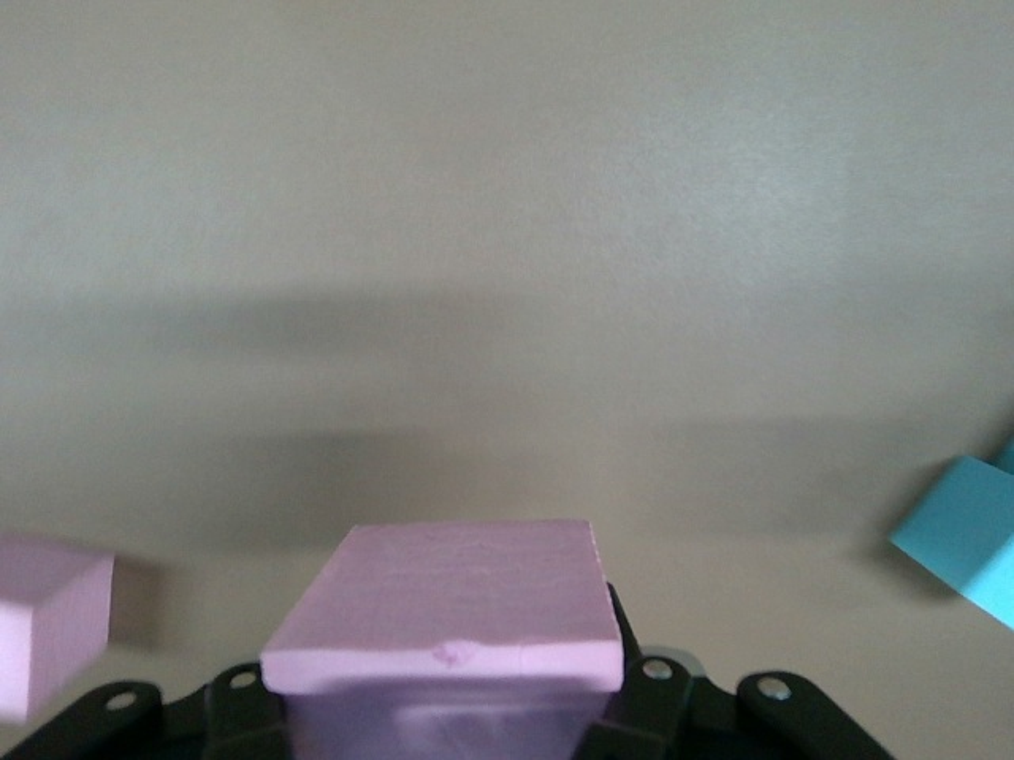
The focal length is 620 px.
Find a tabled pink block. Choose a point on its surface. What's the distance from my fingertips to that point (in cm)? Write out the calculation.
Where the fingertips would meet: at (470, 605), depth ≈ 16.4 cm
Tabled pink block: at (54, 585), depth ≈ 31.8 cm
Ahead = object depth − fingertip depth = 31.8 − 16.4 = 15.4 cm
Right of the fingertips ≈ -22.8 cm
Down from the fingertips ≈ 4.7 cm
Total distance = √(ahead² + right² + down²) = √(15.4² + (-22.8)² + 4.7²) = 27.9 cm
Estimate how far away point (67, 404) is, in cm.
33.3
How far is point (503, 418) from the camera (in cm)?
33.1
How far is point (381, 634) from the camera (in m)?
0.107
